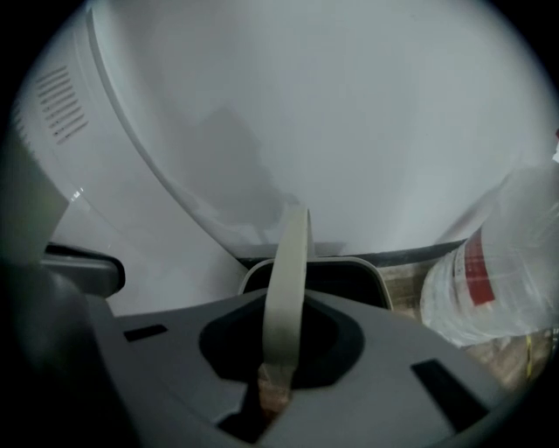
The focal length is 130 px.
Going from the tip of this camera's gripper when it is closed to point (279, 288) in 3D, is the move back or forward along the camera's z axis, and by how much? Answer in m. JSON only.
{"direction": "back", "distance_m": 0.027}

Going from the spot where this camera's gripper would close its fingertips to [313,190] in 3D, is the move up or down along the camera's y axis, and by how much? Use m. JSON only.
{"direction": "up", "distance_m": 0.098}

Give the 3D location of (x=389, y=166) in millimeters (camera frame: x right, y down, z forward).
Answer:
(137, -71, 134)

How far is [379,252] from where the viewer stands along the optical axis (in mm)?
299

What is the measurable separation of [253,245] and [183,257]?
0.16 metres

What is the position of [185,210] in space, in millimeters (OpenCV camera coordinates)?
(-200, -24, 237)

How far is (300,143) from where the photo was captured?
13.3 centimetres

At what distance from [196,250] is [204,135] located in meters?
0.23

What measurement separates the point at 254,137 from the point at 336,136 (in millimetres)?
90

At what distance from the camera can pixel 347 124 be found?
0.11m

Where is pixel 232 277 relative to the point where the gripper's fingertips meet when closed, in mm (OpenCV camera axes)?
(-142, 116, 261)

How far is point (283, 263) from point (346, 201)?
5.94 inches

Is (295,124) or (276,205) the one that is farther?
(276,205)

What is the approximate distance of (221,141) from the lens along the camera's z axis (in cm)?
13.5

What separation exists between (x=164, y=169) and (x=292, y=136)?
20.3 centimetres

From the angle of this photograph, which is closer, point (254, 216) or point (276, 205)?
point (276, 205)

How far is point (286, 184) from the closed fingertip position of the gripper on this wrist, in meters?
0.13

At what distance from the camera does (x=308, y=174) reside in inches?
6.41

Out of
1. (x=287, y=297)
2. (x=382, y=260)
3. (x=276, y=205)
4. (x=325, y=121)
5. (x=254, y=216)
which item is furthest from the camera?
(x=382, y=260)

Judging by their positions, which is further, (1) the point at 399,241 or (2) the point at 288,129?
(1) the point at 399,241

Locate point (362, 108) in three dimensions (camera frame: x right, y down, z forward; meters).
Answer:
(0.079, -0.111, 0.094)

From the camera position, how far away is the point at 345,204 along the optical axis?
0.636 ft

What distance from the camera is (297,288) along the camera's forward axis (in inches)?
3.09

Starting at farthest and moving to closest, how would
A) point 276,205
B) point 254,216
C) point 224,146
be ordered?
point 254,216 → point 276,205 → point 224,146

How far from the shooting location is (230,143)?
13.8cm

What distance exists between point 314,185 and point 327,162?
0.04m

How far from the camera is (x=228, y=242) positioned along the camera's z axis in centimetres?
32.7
